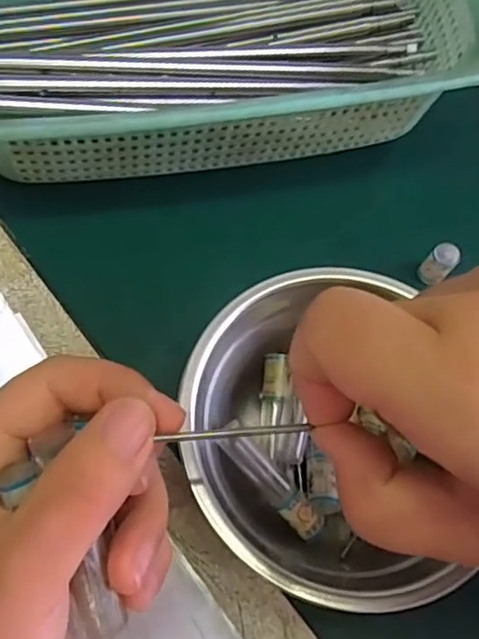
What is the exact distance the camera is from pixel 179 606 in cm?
22.0

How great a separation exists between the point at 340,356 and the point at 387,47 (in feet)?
0.83

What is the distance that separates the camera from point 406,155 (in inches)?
13.92

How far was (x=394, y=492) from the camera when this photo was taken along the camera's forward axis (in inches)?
6.15

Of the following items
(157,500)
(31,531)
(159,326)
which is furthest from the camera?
(159,326)

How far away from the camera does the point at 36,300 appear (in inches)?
11.37

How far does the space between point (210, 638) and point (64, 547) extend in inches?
3.81

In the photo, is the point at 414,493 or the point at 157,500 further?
the point at 157,500

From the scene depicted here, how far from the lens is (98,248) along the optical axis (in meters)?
0.31

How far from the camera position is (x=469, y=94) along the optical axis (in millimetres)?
372

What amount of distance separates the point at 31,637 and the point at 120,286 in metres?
0.19

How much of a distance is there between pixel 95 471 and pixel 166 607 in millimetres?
96

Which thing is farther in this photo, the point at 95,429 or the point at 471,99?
the point at 471,99

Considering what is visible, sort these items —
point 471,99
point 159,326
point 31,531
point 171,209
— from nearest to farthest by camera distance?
point 31,531 → point 159,326 → point 171,209 → point 471,99

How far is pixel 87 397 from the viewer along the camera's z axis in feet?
0.55

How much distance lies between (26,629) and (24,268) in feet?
0.62

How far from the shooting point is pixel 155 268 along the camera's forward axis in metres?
0.32

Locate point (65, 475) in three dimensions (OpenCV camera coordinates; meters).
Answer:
(-0.044, 0.039, 0.150)

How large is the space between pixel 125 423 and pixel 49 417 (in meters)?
0.03

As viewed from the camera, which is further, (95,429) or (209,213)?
(209,213)

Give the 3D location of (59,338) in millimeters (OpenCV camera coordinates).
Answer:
(-87, 9, 283)

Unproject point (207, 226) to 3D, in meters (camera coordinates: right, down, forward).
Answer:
(-0.018, -0.052, 0.332)

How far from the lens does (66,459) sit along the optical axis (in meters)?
0.15
